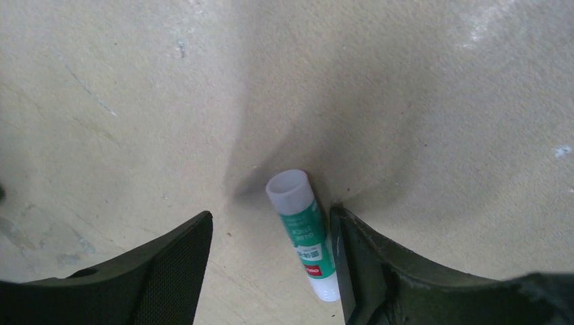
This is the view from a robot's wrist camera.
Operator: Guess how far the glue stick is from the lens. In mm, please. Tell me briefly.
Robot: The glue stick sits about 143 mm away.
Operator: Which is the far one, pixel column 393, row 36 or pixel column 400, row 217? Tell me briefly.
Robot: Pixel column 400, row 217 sits farther back.
